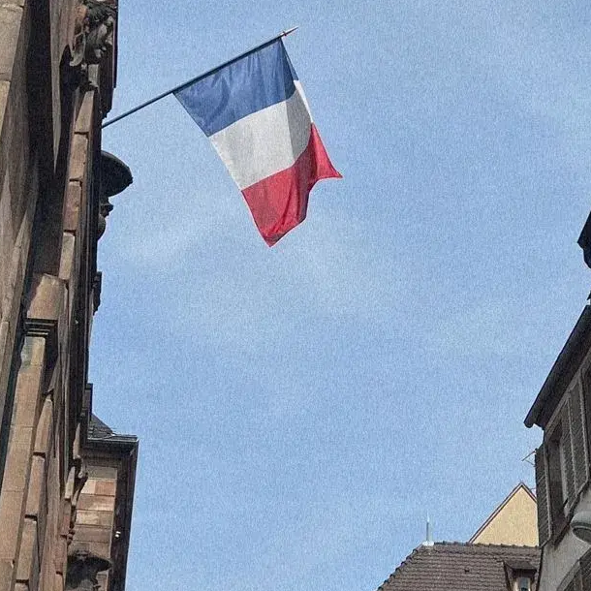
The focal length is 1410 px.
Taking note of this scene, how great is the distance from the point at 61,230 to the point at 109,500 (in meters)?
12.3

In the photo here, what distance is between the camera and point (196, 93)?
14575mm

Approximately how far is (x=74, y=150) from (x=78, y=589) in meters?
11.3

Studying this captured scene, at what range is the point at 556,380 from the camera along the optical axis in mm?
25767

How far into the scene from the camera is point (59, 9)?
10.2 meters

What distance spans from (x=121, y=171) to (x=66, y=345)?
5.61m

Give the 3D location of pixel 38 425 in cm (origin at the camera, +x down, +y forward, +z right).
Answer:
(112, 1222, -221)

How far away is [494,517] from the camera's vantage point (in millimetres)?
52537

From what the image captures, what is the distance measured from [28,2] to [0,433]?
10.4ft

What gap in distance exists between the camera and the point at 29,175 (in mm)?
10807

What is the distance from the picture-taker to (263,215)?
45.4ft

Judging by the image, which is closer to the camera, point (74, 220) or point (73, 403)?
point (74, 220)

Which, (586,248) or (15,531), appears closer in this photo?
(15,531)

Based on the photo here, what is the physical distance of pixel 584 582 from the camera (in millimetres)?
22608

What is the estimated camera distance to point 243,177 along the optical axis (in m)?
14.0

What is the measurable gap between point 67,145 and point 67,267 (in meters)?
1.15

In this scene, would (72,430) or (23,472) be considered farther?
(72,430)

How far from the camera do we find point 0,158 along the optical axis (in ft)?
26.9

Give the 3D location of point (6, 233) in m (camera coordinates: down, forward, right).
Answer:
(-0.43, 9.84, -1.99)

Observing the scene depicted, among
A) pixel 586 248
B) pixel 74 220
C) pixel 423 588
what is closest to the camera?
pixel 74 220

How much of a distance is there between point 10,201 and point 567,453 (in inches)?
674

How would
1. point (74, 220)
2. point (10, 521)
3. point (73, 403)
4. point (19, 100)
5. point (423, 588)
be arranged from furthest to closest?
1. point (423, 588)
2. point (73, 403)
3. point (74, 220)
4. point (10, 521)
5. point (19, 100)

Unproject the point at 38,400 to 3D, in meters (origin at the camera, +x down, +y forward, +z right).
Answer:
(0.88, 11.86, -2.14)
